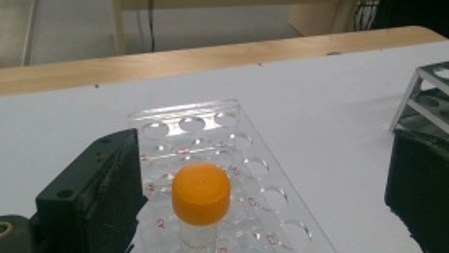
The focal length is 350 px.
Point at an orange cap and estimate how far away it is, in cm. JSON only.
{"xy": [201, 187], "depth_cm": 12.2}
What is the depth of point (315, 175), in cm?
30.4
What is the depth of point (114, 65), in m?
0.459
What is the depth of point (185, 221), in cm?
12.4
